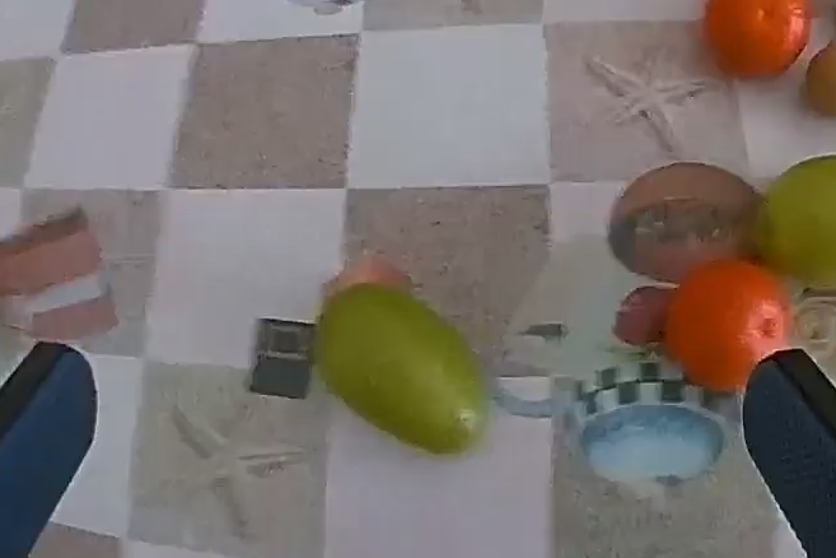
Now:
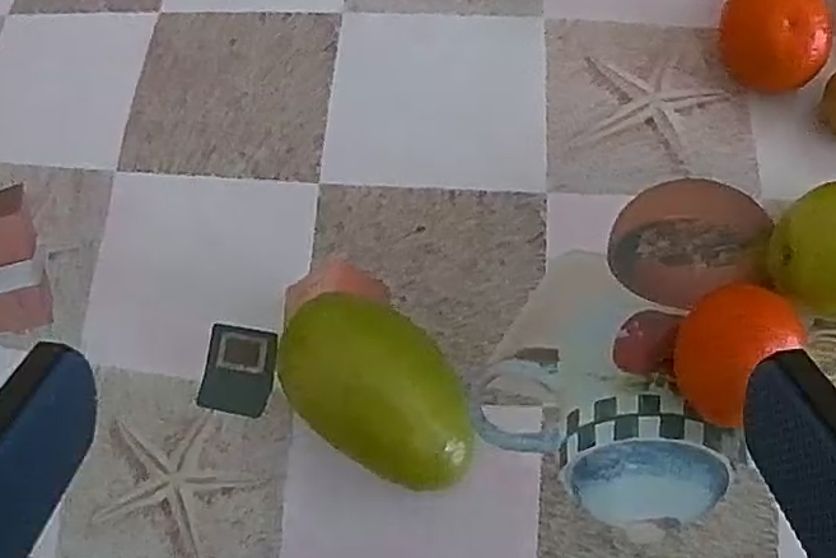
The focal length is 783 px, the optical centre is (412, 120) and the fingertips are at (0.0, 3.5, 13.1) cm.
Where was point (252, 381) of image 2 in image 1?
[295, 367]
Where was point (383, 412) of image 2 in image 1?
[405, 388]
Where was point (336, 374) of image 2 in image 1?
[364, 357]
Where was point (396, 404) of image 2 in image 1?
[416, 380]
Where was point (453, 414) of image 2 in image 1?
[469, 387]
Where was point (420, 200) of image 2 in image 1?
[436, 197]
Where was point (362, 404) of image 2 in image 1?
[386, 382]
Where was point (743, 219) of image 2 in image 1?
[733, 198]
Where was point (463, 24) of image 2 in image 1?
[469, 35]
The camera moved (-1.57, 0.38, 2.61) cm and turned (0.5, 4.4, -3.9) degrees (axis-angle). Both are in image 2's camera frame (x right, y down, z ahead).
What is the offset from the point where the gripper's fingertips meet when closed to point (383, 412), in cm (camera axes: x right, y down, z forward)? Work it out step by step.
Same point in image 1: (405, 388)
Lens distortion: small
Without the rotation = (405, 388) rotated by (-0.5, -4.4, 3.9) degrees = (326, 394)
Disparity in x = 326 - 383 = -57 px
Pixels from centre = 326 - 412 = -86 px
Depth = (focal length * move right - pixels from centre * move ahead) / disparity = (783 * (-1.57) - (-86) * 2.61) / (-57) = (-1229.31 - (-224.46)) / (-57) = -1004.85 / (-57) = 17.6 cm
Right of the camera: about -0.7 cm
Down from the camera: about 6.9 cm
Offset = (right, down, depth) - fingertips = (-0.7, 6.9, 17.6) - (0.0, 3.5, 13.1) = (-0.7, 3.4, 4.5) cm
Would closing now pinch that exact spot? no
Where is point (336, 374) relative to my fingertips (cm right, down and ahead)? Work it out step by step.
Same point in image 1: (364, 357)
Lens distortion: small
Without the rotation = (364, 357) rotated by (-0.5, -4.4, 3.9) degrees = (287, 361)
Disparity in x = 287 - 336 = -49 px
Pixels from centre = 287 - 412 = -125 px
Depth = (focal length * move right - pixels from centre * move ahead) / disparity = (783 * (-1.57) - (-125) * 2.61) / (-49) = (-1229.31 - (-326.25)) / (-49) = -903.06 / (-49) = 18.4 cm
Right of the camera: about -1.9 cm
Down from the camera: about 6.2 cm
Offset = (right, down, depth) - fingertips = (-1.9, 6.2, 18.4) - (0.0, 3.5, 13.1) = (-1.9, 2.7, 5.3) cm
Would closing now pinch that exact spot? no
